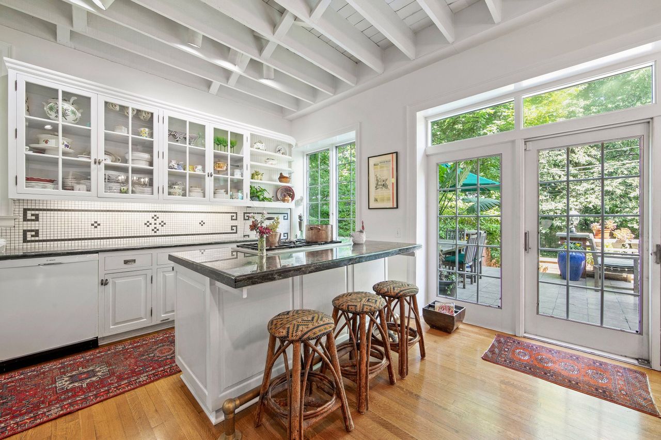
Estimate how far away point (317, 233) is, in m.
2.594
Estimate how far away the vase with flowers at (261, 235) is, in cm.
185.7
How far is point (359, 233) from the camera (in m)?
2.580
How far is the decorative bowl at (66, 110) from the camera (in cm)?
259.6
